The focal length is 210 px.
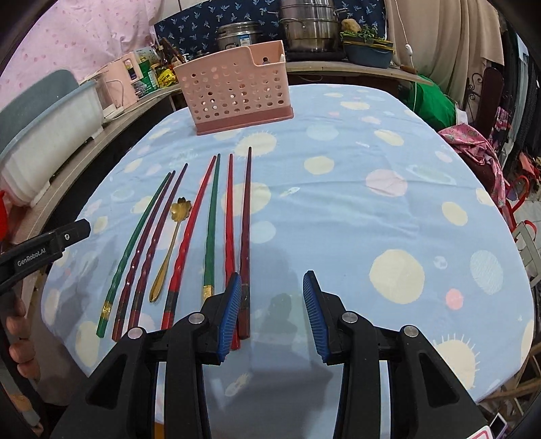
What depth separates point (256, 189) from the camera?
222 mm

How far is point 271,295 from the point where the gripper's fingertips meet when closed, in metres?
0.02

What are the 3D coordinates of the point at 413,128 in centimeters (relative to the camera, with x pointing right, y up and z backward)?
(24.7, 17.2, -27.5)

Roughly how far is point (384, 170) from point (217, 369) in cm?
25.1

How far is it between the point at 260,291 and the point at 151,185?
0.23 m

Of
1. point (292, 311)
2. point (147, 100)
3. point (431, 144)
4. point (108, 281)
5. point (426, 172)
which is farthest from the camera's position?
point (147, 100)

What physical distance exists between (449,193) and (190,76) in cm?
41.3

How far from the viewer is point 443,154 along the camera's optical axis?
222mm

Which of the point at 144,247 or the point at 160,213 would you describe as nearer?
the point at 144,247

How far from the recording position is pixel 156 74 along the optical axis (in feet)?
2.66

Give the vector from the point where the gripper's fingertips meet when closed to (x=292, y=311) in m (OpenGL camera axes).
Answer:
(0.013, -0.022, -0.007)

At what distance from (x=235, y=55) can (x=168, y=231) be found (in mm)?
275

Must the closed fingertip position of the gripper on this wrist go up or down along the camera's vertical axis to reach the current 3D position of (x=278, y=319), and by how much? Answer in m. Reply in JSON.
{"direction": "down", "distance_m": 0.027}

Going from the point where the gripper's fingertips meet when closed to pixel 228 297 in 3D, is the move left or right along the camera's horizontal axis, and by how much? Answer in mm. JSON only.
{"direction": "left", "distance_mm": 22}

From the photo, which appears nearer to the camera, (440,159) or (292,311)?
(292,311)

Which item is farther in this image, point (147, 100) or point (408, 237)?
point (147, 100)

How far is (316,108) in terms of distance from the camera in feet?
1.15

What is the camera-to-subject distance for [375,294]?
13.2 cm

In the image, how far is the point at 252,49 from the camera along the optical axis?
27.3 cm

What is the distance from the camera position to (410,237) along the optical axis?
15.4 centimetres

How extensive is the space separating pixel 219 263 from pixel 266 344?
0.254ft

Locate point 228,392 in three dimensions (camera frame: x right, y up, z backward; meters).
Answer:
(-0.028, -0.109, -0.104)

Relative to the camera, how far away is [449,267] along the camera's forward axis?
0.420ft

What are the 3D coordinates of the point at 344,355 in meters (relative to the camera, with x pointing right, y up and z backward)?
(0.027, -0.047, -0.063)

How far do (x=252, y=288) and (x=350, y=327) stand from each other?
0.10m

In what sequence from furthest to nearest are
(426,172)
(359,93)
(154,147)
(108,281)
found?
(359,93) > (154,147) > (426,172) > (108,281)

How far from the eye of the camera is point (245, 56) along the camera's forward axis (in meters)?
0.24
